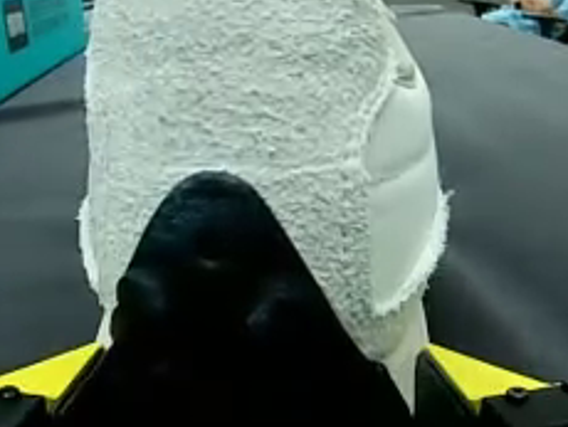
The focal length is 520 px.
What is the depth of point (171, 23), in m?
0.080
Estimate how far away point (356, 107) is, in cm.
8.2
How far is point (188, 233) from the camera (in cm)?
7.7
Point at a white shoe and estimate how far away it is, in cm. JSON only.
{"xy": [253, 58], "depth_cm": 7.9}
